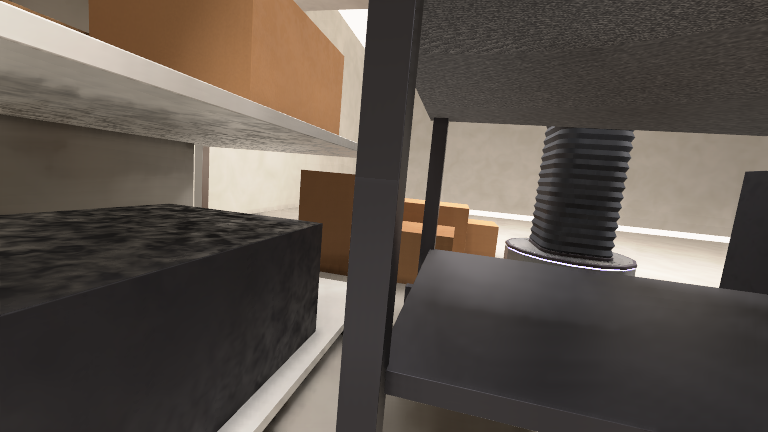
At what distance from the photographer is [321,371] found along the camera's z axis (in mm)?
876

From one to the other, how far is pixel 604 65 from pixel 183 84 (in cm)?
74.2

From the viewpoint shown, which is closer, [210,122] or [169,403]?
[169,403]

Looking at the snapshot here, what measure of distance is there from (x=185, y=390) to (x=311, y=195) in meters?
1.284

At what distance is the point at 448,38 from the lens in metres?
0.577

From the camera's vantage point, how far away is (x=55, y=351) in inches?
12.53

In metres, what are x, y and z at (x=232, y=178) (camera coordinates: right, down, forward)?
(-1.559, -0.386, 3.245)

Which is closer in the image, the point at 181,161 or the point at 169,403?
the point at 169,403

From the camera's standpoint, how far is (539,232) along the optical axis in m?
1.612

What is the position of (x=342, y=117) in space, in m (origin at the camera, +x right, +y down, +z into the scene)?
(-0.777, -1.844, 5.901)

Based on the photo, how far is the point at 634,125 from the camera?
3.693 feet

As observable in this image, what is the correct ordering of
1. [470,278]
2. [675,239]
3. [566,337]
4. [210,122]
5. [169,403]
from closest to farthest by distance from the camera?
[169,403] → [210,122] → [566,337] → [470,278] → [675,239]

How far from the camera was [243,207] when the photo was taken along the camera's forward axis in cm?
346.3

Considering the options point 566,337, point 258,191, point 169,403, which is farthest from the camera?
point 258,191

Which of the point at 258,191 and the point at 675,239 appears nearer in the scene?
the point at 258,191

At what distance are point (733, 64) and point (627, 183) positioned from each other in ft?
23.376

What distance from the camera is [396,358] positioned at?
51.1 cm

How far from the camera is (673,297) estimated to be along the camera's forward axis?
974 millimetres

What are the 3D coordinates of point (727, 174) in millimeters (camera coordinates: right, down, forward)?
(6439, -778, 5910)

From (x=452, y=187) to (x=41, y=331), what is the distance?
7.097 metres

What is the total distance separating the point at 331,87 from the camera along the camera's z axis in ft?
3.251

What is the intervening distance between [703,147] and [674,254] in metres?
4.227

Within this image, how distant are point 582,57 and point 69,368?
89.4 cm
